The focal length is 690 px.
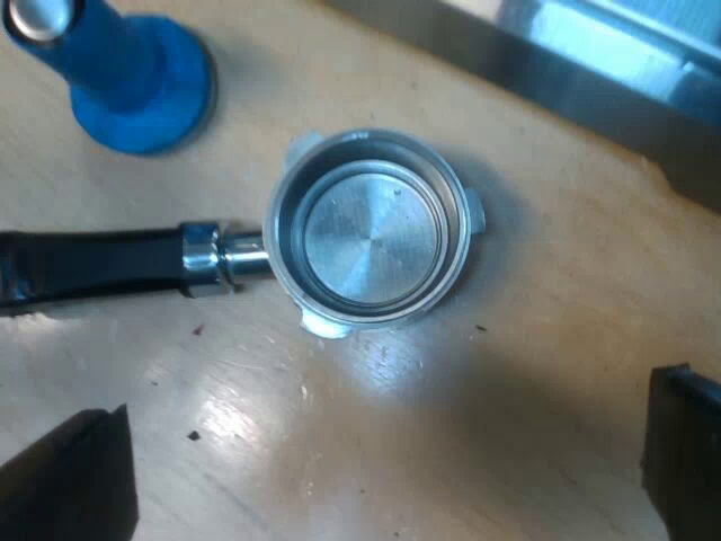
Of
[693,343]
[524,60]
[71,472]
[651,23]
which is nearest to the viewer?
[71,472]

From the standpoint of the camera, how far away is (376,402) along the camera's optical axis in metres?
0.230

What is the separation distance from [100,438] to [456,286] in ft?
0.491

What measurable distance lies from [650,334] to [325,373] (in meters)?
0.107

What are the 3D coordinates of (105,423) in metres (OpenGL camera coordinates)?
(-0.039, -0.021, -0.101)

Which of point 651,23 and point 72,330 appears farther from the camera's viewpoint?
point 72,330

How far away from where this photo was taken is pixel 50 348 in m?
0.246

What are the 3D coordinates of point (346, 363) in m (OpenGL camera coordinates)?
(-0.008, -0.027, -0.233)

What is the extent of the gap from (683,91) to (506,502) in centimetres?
13.2

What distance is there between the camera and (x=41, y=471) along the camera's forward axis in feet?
0.280

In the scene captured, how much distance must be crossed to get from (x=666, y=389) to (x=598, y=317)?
13.4 centimetres

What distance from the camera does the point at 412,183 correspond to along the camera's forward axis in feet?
0.695

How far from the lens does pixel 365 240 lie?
215mm

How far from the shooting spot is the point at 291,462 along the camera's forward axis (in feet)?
0.759

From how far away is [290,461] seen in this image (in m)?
0.231

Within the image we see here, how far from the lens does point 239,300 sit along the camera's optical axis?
239mm

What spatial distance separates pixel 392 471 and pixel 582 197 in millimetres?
110

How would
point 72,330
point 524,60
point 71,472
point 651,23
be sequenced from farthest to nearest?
point 72,330, point 524,60, point 651,23, point 71,472

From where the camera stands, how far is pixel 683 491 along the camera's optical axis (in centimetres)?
9.0

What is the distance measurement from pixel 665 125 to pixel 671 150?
0.040 ft

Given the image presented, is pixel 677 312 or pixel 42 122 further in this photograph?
pixel 42 122

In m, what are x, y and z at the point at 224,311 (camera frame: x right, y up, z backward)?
(-0.051, -0.010, -0.240)

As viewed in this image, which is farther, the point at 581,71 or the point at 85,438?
the point at 581,71
